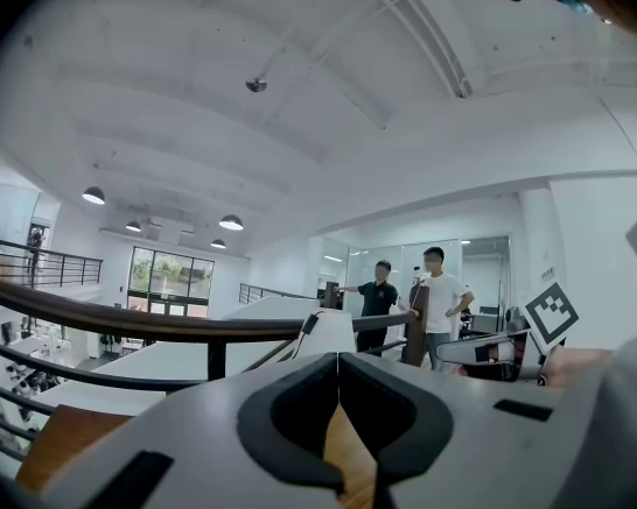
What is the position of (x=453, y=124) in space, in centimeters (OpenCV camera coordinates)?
(140.8, -146.8, 136.6)

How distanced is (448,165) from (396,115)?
4.035 ft

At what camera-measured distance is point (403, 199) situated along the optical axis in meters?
1.734

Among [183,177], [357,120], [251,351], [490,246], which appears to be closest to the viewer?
[251,351]

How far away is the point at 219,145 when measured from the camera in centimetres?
281.9

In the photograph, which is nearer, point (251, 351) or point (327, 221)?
point (251, 351)

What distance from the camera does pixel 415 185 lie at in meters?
1.640

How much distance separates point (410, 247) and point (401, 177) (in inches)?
78.82

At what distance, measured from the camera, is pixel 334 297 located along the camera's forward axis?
254.4cm

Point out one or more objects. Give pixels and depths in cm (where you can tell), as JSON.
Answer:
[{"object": "lamp", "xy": [331, 333], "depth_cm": 46.7}, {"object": "dark railing", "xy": [79, 315]}, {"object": "brown table", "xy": [57, 447]}]

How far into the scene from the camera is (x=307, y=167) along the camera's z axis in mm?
3357

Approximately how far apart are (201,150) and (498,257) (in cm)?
866.1

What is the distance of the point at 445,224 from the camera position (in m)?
2.837

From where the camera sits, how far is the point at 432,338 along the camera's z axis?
1386 millimetres

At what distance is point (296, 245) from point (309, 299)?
1.716 m

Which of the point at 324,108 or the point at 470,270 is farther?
the point at 470,270

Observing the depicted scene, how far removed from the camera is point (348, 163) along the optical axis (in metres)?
2.586

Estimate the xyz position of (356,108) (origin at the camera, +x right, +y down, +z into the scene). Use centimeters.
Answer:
(47.9, -205.2, 206.2)
